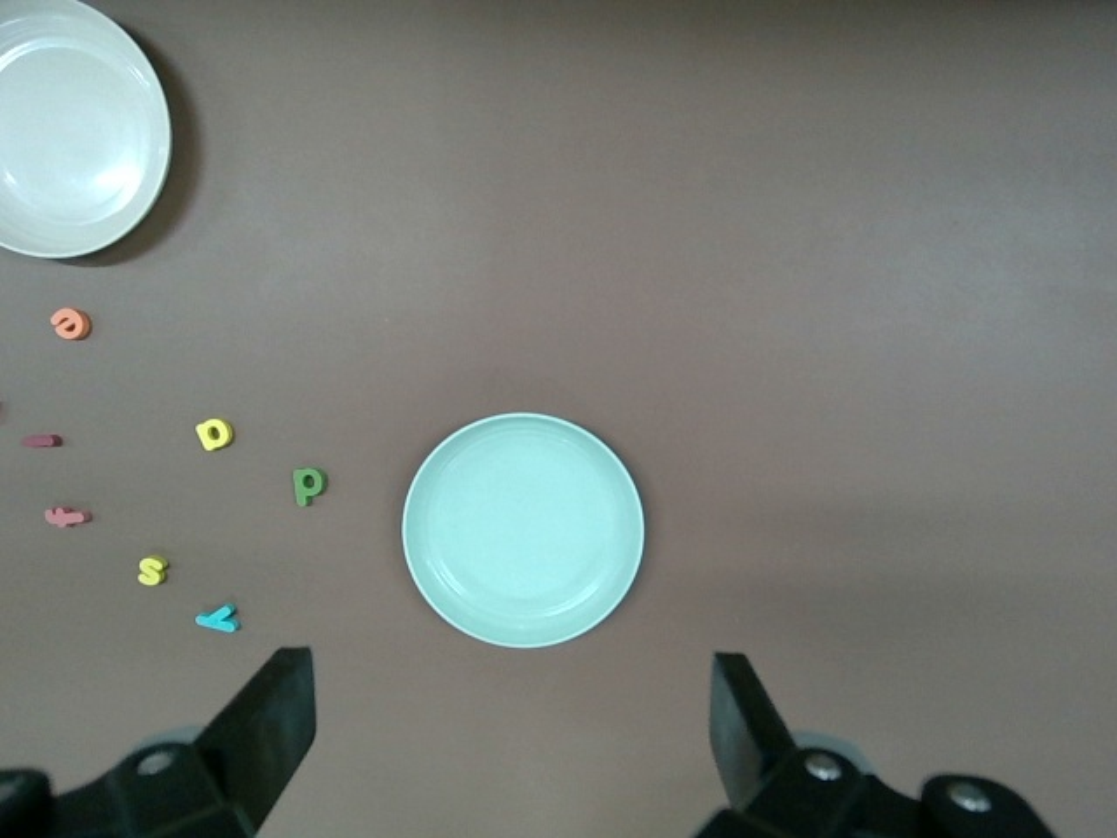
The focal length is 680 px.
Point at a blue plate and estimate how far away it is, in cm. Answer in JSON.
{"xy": [520, 510], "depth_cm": 57.2}
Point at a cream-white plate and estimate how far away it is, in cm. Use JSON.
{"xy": [82, 103], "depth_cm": 54.7}
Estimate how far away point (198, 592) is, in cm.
59.5
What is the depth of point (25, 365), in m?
0.576
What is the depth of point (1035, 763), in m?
0.589
